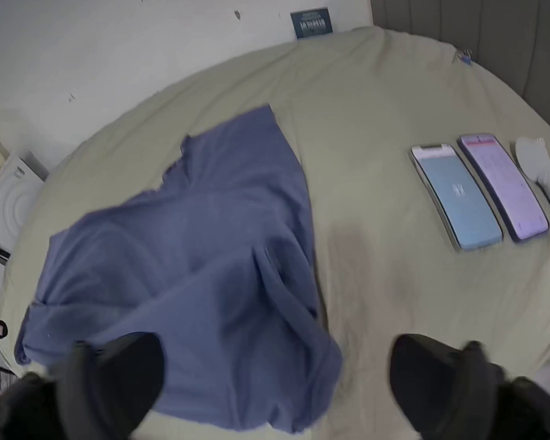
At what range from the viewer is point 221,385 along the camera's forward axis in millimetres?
157

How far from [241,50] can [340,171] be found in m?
0.977

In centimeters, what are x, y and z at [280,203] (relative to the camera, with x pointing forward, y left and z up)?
(24.5, -0.6, 1.8)

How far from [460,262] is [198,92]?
0.702 metres

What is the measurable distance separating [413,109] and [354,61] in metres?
0.229

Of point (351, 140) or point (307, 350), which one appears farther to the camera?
point (351, 140)

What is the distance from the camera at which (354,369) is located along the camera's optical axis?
0.144m

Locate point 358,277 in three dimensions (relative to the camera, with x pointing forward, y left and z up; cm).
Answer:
(18.7, -7.6, -5.1)

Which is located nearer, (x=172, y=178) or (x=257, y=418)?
(x=257, y=418)

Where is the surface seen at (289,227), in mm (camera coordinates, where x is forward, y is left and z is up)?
(220, -15, -7)

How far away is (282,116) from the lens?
0.352 meters

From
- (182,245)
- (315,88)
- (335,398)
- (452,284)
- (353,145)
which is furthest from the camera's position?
(315,88)

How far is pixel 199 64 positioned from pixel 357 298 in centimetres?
113.7

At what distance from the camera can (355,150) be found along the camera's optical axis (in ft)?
0.886

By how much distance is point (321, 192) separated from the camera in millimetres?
249

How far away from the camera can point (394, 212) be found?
21.2cm

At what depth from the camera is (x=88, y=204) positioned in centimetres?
41.0

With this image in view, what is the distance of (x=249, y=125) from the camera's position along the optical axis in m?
0.361

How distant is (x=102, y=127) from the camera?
0.912m

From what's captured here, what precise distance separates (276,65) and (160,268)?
580 millimetres

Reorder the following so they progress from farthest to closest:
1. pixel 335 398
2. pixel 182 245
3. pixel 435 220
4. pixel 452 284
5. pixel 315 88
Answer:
pixel 315 88 > pixel 182 245 > pixel 435 220 > pixel 452 284 > pixel 335 398

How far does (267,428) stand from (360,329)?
0.119m

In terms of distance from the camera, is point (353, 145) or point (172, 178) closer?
point (353, 145)
